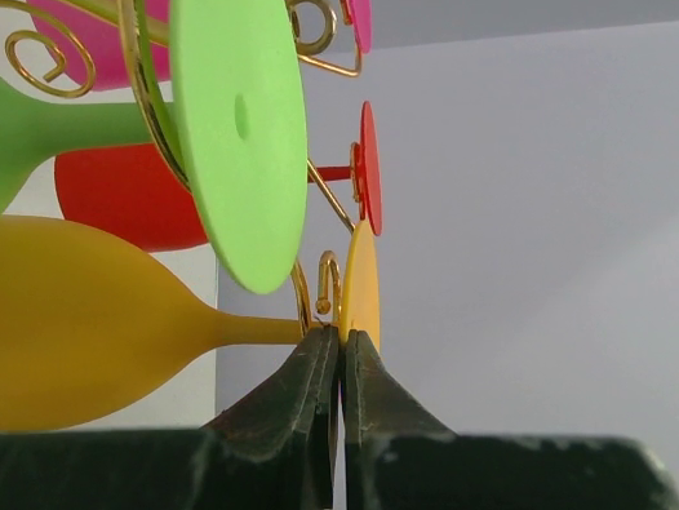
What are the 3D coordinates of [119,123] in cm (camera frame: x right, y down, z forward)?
(-4.7, -2.8, 11.2)

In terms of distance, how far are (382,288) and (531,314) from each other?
0.254 meters

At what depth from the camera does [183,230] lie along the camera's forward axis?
302 mm

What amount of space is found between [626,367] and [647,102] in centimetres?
43.7

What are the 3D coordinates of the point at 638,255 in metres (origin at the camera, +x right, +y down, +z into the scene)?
(0.490, 0.000, 0.802)

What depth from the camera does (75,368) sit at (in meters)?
0.155

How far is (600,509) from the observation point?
0.096ft

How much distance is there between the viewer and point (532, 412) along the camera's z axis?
81.2 centimetres

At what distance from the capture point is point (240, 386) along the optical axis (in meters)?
0.877

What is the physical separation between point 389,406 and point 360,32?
239 mm

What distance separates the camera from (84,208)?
0.290 m

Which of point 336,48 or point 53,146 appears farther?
point 336,48

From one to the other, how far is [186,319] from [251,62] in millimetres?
92

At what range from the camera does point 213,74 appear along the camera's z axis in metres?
0.086

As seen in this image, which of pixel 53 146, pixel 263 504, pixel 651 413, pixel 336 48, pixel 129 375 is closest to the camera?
pixel 263 504

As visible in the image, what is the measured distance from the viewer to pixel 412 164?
889mm

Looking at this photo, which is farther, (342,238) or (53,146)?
(342,238)

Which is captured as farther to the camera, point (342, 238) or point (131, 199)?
point (342, 238)

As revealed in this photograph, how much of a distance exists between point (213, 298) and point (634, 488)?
2.750 ft

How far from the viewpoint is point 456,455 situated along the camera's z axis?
32 mm

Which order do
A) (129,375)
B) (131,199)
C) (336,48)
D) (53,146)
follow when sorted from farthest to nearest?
(336,48), (131,199), (129,375), (53,146)

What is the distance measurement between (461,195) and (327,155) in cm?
24.9

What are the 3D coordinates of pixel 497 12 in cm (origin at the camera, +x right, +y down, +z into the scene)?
(25.4, -38.8, 81.1)
